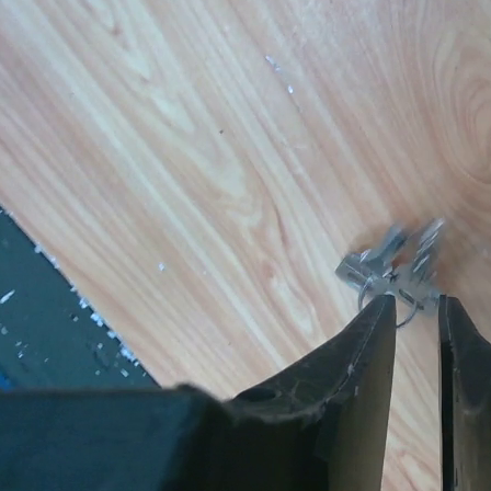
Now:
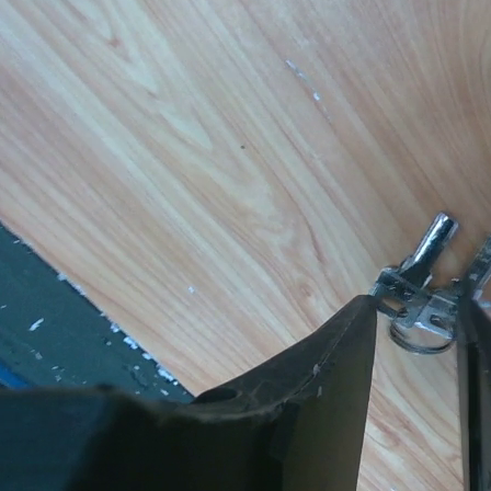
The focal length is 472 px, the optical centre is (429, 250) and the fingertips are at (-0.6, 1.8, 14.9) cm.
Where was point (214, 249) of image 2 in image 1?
[186, 227]
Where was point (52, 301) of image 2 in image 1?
[25, 273]
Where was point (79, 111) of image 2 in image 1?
[76, 91]
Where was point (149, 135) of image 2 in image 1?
[138, 116]
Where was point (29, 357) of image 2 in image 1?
out of view
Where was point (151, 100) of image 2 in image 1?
[143, 84]
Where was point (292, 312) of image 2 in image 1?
[254, 293]
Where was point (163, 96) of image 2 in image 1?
[154, 82]
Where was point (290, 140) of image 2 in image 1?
[265, 128]
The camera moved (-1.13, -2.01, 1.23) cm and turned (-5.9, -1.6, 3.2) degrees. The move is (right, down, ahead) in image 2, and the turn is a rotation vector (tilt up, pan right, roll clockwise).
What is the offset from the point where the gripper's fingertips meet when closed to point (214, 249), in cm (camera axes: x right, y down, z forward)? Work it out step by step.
In image 1: (186, 227)
Lens distortion: small
Corrected for the turn = (186, 227) rotated by (5.9, 1.6, -3.2) degrees = (198, 192)
Disparity in y = 192 - 249 = -57 px
Pixels from centre = 192 - 250 = -58 px
Depth = (focal length * move down - pixels from centre * move ahead) / disparity = (472 * (-2.01) - (-58) * 1.23) / (-57) = (-948.72 - (-71.34)) / (-57) = -877.38 / (-57) = 15.4 cm
Right of the camera = (x - centre x) * depth / focal length = (214 - 429) * 15.4 / 472 = -7.0 cm
Down from the camera = (y - centre y) * depth / focal length = (249 - 250) * 15.4 / 472 = 0.0 cm
From the fingertips = (right, down, depth) - fingertips = (-7.0, 0.0, 15.4) - (-0.6, 1.8, 14.9) = (-6.4, -1.8, 0.5) cm
Between the fingers? no
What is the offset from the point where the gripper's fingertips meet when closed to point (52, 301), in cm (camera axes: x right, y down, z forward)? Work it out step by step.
In image 1: (25, 273)
Lens distortion: small
Corrected for the turn = (25, 273) rotated by (5.9, 1.6, -3.2) degrees = (49, 246)
Disparity in y = 246 - 301 = -55 px
Pixels from centre = 246 - 250 = -4 px
Depth = (focal length * move down - pixels from centre * move ahead) / disparity = (472 * (-2.01) - (-4) * 1.23) / (-55) = (-948.72 - (-4.92)) / (-55) = -943.8 / (-55) = 17.2 cm
Right of the camera ~ -13.9 cm
Down from the camera ~ 1.9 cm
From the fingertips = (right, down, depth) - fingertips = (-13.9, 1.9, 17.2) - (-0.6, 1.8, 14.9) = (-13.3, 0.1, 2.3) cm
Between the fingers? no
